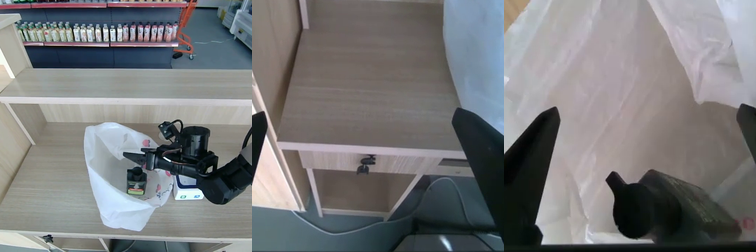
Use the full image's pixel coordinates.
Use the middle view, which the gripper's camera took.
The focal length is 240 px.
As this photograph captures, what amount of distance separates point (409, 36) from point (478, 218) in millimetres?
870

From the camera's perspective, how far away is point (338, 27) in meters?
0.616

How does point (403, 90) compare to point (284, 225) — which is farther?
point (284, 225)

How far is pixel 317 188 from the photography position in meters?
0.736

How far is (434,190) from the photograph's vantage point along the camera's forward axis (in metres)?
1.172

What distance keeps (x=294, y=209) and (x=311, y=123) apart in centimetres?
63.2

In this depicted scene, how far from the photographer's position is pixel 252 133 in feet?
0.334

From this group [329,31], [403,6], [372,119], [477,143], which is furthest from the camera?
[403,6]

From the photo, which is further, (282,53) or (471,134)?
(282,53)

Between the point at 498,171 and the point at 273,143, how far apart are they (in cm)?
48.7

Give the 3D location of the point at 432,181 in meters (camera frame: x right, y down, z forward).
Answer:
(0.245, 0.260, 1.205)

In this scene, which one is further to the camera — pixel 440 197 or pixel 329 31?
pixel 440 197

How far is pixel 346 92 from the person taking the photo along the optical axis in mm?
497

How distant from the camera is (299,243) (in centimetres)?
94.8

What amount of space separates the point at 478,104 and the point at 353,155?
237 mm

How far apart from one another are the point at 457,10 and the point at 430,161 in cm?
28.5

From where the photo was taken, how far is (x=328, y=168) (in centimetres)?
54.3

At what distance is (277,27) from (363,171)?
1.065ft

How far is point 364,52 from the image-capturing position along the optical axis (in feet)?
1.879

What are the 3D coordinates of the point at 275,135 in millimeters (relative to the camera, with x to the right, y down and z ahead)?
(-214, 21, 483)

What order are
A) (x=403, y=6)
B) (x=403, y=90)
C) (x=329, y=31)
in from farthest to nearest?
(x=403, y=6), (x=329, y=31), (x=403, y=90)

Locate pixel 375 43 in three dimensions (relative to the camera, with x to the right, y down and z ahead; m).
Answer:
(-0.009, -0.195, 0.598)

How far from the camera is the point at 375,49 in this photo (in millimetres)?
585
